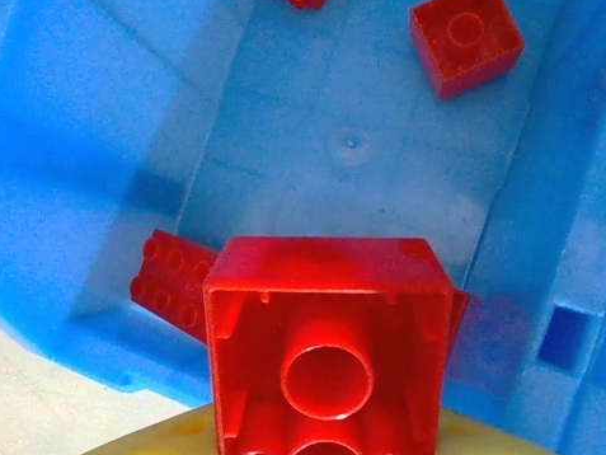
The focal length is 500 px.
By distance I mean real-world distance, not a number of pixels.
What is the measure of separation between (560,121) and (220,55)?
0.452 feet

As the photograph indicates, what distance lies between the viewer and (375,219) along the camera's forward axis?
0.674 feet

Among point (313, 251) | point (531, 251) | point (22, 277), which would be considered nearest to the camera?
point (313, 251)

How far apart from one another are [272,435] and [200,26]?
16.7 cm

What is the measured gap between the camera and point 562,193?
0.107 meters

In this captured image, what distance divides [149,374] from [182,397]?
0.014 meters

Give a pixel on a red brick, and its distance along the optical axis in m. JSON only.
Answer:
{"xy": [328, 380], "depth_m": 0.067}

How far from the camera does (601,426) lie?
0.284 feet

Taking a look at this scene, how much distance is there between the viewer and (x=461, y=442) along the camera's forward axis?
0.073m

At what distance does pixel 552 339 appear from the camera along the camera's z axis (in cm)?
9.2

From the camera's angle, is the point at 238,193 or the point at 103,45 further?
the point at 238,193

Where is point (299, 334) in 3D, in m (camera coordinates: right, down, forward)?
(0.000, 0.014, 0.064)

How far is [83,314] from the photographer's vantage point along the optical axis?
0.178m

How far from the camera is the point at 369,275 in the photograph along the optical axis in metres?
0.065

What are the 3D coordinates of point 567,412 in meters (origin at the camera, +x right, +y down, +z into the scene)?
(0.049, 0.034, 0.088)

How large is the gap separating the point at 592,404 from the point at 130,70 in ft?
0.514

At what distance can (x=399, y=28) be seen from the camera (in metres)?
0.212

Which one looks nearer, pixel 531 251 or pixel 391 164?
pixel 531 251
